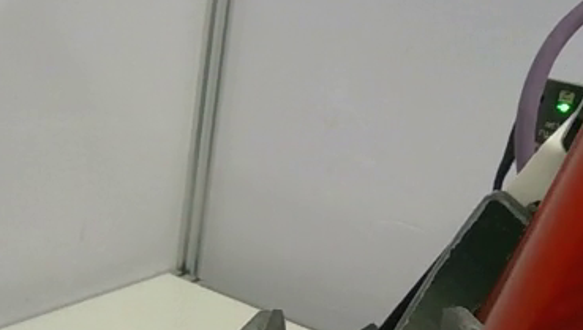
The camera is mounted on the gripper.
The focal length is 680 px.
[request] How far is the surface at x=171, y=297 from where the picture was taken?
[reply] Around 0.993 meters.
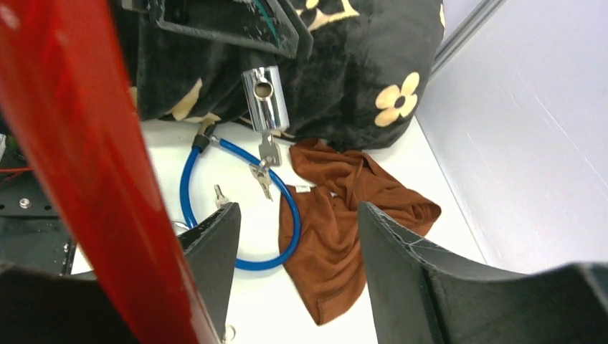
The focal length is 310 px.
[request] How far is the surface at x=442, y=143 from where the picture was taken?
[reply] Around 0.786 meters.
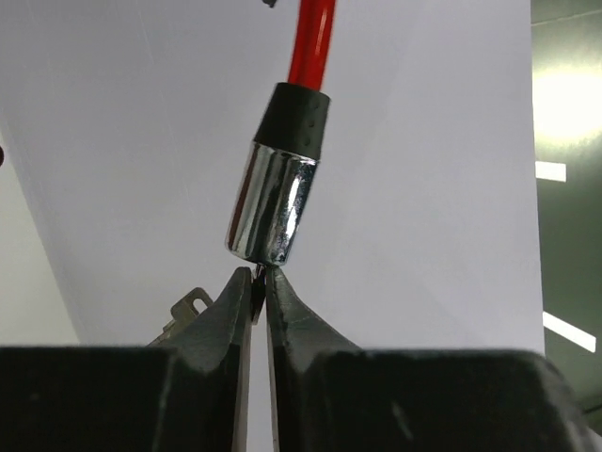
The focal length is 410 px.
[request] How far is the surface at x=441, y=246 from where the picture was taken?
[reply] Around 0.848 meters.
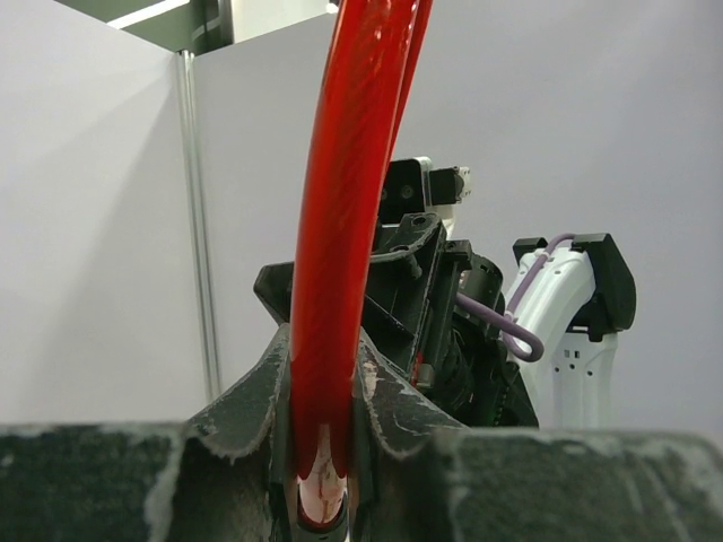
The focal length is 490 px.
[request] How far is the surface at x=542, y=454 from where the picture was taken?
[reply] Around 0.034 meters.
